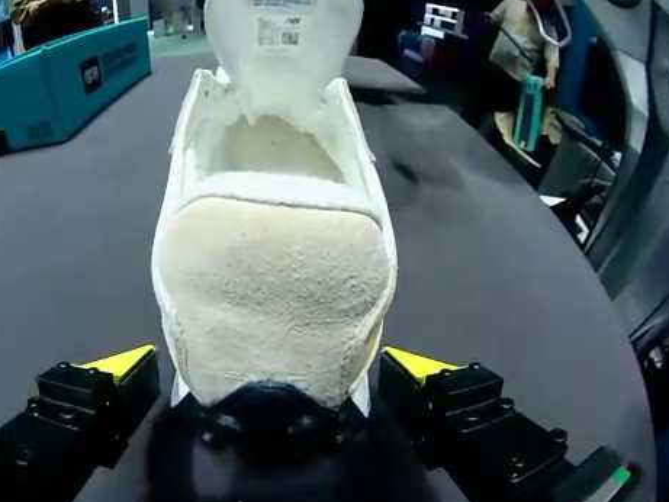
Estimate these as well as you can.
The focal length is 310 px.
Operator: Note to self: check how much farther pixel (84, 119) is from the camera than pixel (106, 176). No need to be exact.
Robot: About 3 inches
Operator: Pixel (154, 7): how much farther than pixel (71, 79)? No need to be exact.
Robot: About 141 inches
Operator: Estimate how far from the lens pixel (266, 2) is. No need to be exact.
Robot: About 4 inches
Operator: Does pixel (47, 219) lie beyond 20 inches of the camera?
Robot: No
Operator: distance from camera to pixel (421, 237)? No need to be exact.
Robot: About 9 inches
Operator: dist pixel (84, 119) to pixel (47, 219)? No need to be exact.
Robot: About 9 inches
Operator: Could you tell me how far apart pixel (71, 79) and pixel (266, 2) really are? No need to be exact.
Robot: About 14 inches
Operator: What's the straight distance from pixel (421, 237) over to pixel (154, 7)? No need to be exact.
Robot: About 272 inches
